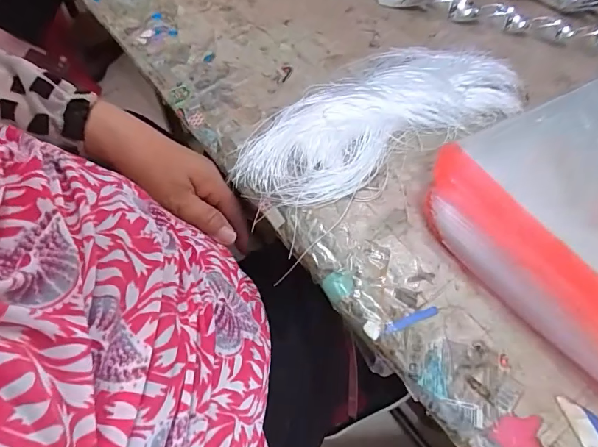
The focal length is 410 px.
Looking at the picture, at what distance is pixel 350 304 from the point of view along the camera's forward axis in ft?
0.897

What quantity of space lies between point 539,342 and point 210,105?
33.0 centimetres

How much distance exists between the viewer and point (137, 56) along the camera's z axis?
455 millimetres

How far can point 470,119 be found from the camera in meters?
0.383

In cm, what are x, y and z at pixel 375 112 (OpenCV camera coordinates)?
(6.8, -9.8, 36.6)

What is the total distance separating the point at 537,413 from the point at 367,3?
50.7 centimetres

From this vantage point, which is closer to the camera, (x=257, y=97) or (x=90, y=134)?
(x=90, y=134)

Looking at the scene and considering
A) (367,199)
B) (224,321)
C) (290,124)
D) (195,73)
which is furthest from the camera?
(195,73)

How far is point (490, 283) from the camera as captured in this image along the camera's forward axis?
10.73 inches

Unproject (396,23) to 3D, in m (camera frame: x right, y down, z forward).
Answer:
(0.122, -0.252, 0.520)

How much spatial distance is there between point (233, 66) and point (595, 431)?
420 mm

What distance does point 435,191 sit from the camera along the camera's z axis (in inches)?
12.03

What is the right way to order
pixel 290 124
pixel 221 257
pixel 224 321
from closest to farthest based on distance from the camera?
pixel 224 321 < pixel 221 257 < pixel 290 124

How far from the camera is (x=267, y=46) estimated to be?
18.06 inches

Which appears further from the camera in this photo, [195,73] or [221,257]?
[195,73]

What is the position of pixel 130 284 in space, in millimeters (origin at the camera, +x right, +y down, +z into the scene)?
(-81, 29, 200)

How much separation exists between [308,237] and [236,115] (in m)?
0.156

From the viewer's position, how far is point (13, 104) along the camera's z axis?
280 millimetres

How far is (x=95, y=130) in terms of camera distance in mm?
298

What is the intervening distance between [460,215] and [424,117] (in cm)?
13.0

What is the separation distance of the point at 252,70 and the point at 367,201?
212 millimetres

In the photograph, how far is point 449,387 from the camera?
0.239 meters

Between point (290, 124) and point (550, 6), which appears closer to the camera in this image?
point (290, 124)
